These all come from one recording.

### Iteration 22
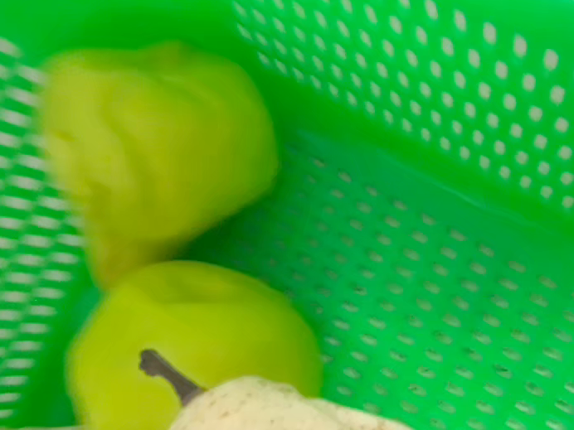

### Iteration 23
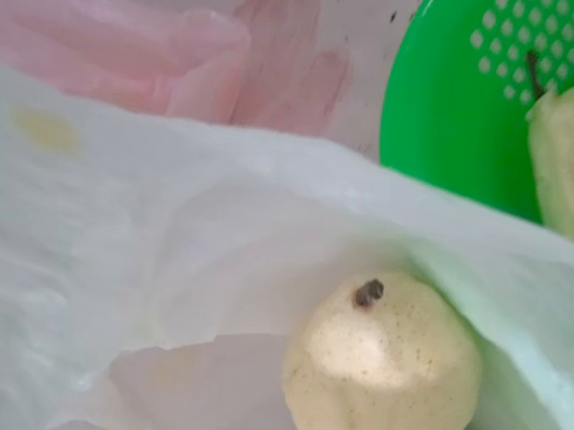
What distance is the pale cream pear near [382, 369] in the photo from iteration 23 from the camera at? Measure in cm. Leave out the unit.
18.3

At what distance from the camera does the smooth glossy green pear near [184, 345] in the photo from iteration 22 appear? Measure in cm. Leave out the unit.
15.3

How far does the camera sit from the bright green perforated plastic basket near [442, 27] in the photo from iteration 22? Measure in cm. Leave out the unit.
13.3

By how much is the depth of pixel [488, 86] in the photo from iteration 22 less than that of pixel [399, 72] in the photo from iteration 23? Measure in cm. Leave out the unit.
6.4

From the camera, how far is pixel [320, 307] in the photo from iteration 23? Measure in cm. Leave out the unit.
20.3

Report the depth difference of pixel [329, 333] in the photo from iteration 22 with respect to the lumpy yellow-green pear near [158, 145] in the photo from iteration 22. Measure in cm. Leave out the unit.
3.5

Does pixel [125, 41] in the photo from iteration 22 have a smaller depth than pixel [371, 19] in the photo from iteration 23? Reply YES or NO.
YES

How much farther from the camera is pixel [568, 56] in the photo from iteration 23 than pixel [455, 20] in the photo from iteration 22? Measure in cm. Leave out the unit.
10.8

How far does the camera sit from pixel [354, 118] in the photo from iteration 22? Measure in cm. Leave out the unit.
20.2

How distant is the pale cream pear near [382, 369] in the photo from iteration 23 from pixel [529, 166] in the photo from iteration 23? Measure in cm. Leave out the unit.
11.2

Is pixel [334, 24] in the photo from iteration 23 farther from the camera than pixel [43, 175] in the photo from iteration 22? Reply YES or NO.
YES

